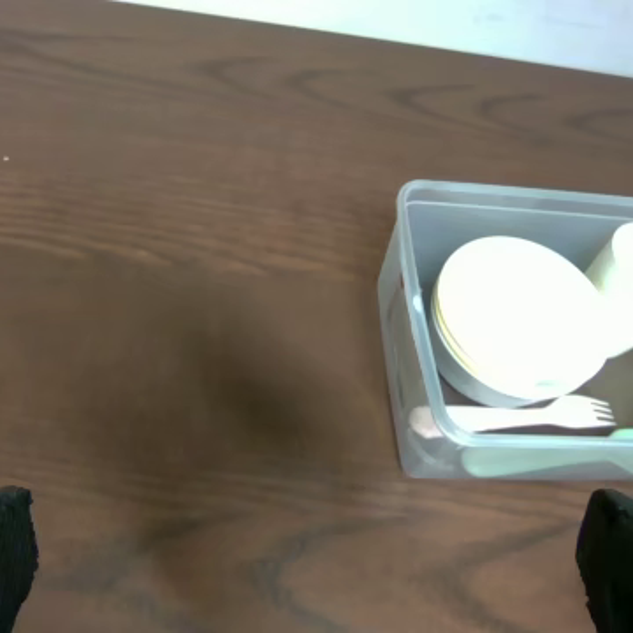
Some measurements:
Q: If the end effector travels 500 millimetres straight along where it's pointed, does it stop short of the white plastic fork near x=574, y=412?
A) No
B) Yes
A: A
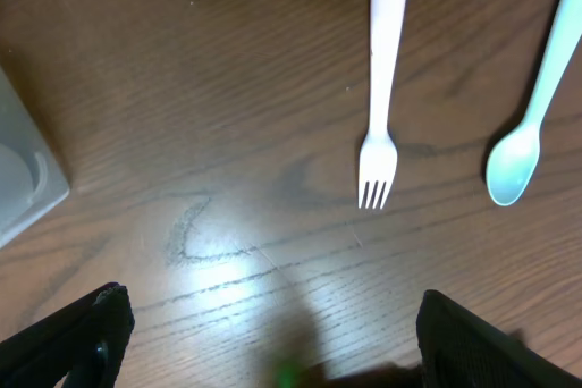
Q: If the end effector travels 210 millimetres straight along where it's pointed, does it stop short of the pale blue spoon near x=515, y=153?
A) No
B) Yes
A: A
